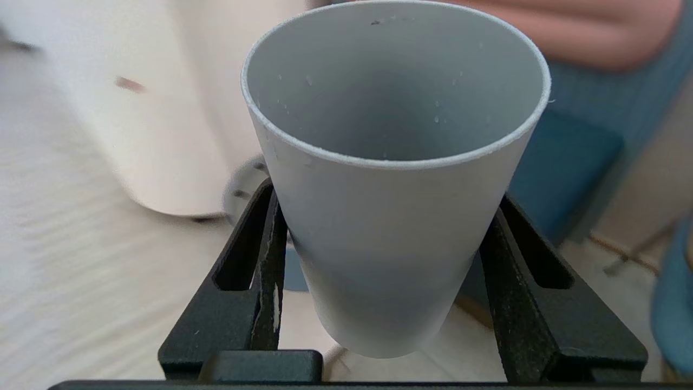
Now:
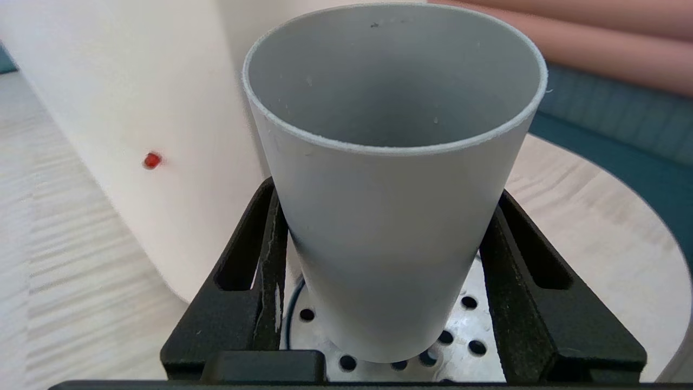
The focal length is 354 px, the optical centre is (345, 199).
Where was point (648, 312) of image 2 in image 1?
hidden
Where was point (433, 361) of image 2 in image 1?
hidden
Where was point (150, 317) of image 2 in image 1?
[125, 240]
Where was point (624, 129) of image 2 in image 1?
hidden
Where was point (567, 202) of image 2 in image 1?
hidden
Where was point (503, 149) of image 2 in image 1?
on the gripper
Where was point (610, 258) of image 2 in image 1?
hidden
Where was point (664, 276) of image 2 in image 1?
hidden
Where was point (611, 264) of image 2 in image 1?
hidden
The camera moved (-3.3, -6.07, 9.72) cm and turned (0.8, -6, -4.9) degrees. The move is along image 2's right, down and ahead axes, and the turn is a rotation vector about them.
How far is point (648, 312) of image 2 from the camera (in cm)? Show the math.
Same point in image 1: hidden, so can't triangulate
Depth by eye ~ 23.1 cm
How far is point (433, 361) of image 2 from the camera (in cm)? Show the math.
Same point in image 1: hidden, so can't triangulate
Depth by eye ~ 17.2 cm
